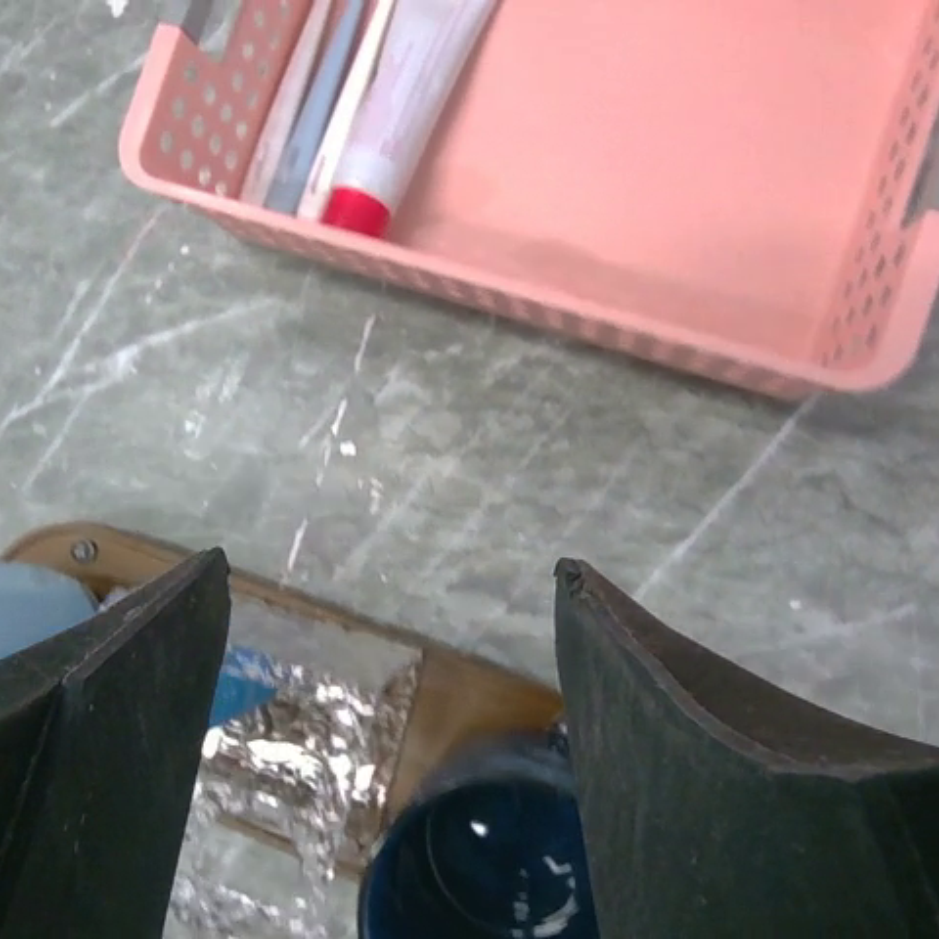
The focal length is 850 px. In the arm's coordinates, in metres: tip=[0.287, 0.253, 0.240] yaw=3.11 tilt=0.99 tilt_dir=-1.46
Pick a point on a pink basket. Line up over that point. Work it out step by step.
Pink basket: pixel (687, 194)
Spot straight below the gripper: (517, 561)
Gap right in the picture ~ 0.076 m
Gap up in the picture ~ 0.158 m
Picture right, in the arm's axes = (cos(yaw), sin(yaw)) = (cos(3.11), sin(3.11)) = (-1.000, 0.032)
Picture up, in the arm's axes = (-sin(yaw), cos(yaw)) = (-0.032, -1.000)
Move = gap right * picture right + gap up * picture up = 0.076 * (-1.000, 0.032) + 0.158 * (-0.032, -1.000) = (-0.081, -0.156) m
Target = tip + move = (0.287, 0.253) + (-0.081, -0.156) = (0.206, 0.097) m
Distance to move = sqrt((-0.081)**2 + (-0.156)**2) = 0.176 m
Lined up to begin with (within 0.02 m)? 0.176 >= 0.02, so no
